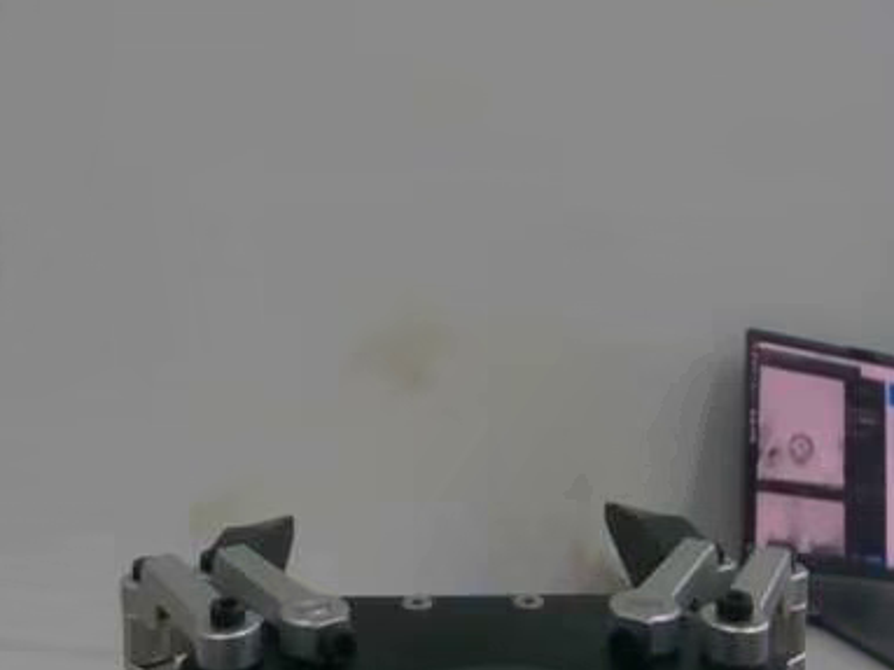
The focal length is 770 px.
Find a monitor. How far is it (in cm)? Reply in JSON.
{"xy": [876, 472], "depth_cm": 79.4}
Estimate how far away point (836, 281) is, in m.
0.852
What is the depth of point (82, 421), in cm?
69.9
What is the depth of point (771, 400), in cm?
77.6
